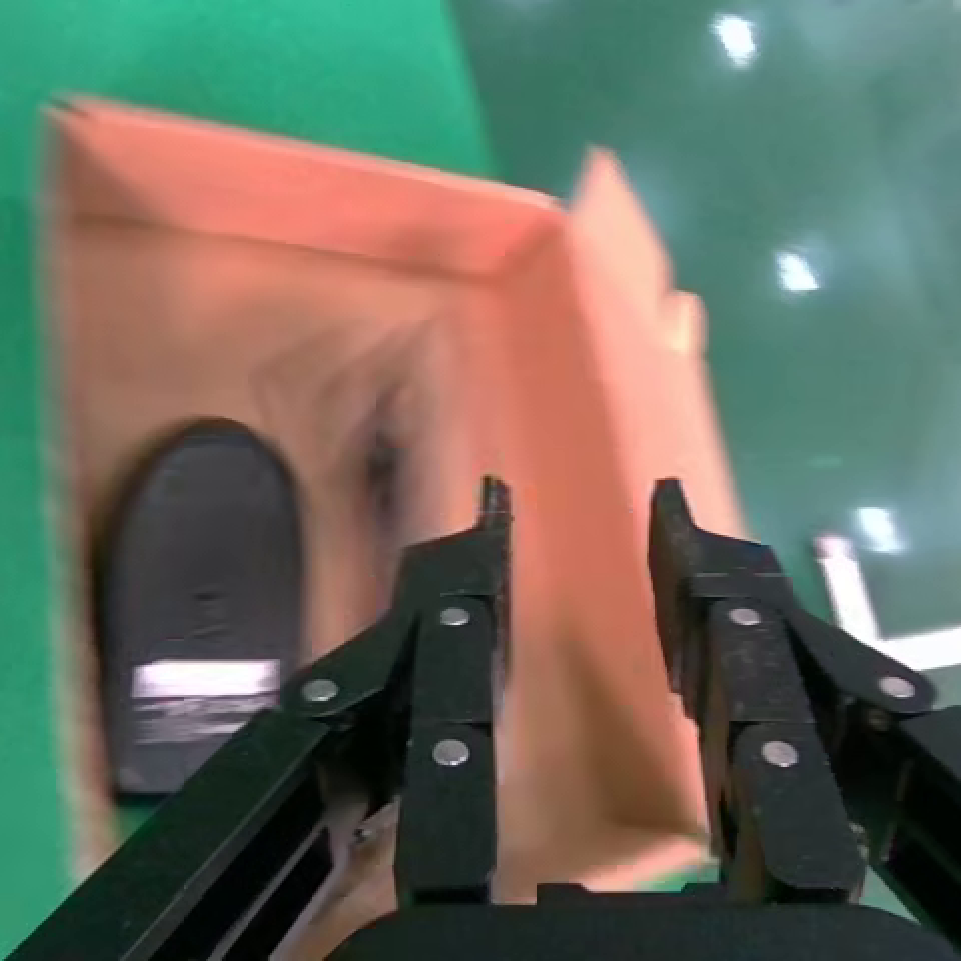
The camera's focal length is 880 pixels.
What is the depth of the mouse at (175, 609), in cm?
23.9
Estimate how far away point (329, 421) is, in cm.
30.0
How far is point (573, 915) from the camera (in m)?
0.07
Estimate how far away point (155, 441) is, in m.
0.26
